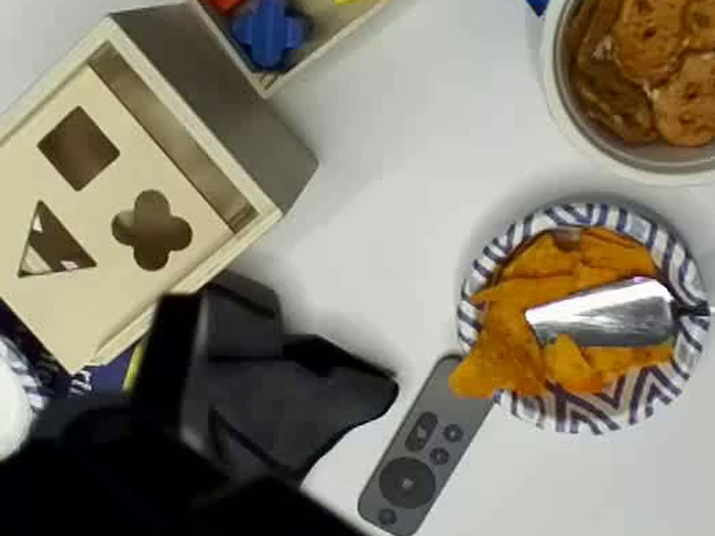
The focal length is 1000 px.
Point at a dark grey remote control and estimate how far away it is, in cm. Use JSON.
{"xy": [434, 434], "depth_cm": 69.1}
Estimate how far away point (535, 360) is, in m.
0.65
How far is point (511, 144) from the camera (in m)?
0.63
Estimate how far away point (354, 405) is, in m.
0.66
